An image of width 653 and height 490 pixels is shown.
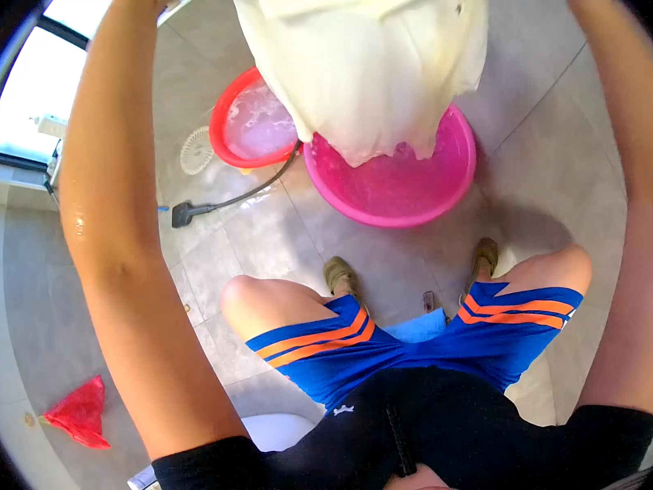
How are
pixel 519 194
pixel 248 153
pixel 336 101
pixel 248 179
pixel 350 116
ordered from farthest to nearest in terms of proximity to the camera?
pixel 248 179 > pixel 248 153 > pixel 519 194 > pixel 350 116 > pixel 336 101

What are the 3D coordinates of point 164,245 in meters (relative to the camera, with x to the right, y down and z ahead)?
(-0.807, -0.006, 1.055)

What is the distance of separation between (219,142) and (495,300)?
38.51 inches

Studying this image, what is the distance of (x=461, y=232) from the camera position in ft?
2.415

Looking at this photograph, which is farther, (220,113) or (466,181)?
(220,113)

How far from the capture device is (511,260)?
0.665 m

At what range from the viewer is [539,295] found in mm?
313

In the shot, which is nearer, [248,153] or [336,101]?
[336,101]

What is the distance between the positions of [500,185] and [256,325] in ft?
2.397

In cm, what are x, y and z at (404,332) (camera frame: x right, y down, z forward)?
(18.9, 21.3, 56.3)

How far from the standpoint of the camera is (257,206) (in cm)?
92.5

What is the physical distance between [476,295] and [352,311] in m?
0.276

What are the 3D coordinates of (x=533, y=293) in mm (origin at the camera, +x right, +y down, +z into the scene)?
(371, 84, 329)

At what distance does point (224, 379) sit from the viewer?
0.907 m

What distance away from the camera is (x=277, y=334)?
428 mm

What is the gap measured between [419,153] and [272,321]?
1.963 ft

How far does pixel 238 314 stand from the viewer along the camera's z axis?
0.422 metres

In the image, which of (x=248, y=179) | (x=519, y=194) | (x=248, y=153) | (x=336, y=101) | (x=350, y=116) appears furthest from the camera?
(x=248, y=179)

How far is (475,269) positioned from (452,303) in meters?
0.135

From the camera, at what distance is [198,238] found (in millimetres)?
973

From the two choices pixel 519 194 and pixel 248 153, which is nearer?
pixel 519 194

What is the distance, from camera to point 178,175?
105.9 cm

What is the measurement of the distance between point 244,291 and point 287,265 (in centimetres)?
47.6
